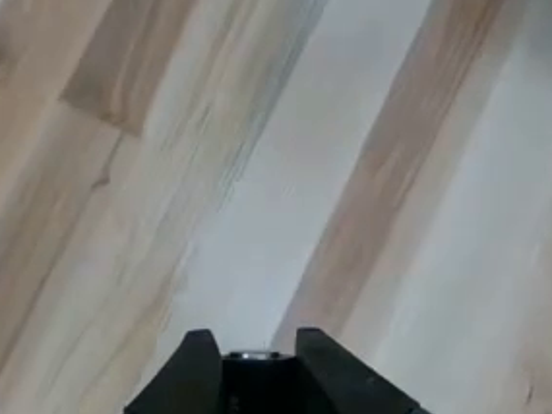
What's the range from the camera to point [26, 333] in centimetres? Roughly is fine. Number only.
Answer: 25
Depth to point [475, 345], please. Use centimetres. Roughly is fine. Number only.
Answer: 29
Between point [55, 362] and point [382, 221], what's closest to the camera?
Answer: point [55, 362]
Measure the straight-line distance from point [256, 84] to point [475, 345]. Use centimetres. Roughly is fine. Number only.
Answer: 15
Estimate how far from the lens point [477, 12] is. Use centimetres. Roughly is fine. Number only.
Answer: 32
Estimate how far point [382, 221] lies from point [477, 12] in the physical scene. Use centimetres. Roughly is fine. Number only.
Answer: 11
More than 50 cm between the camera and point [256, 84]? True or false?
Answer: False
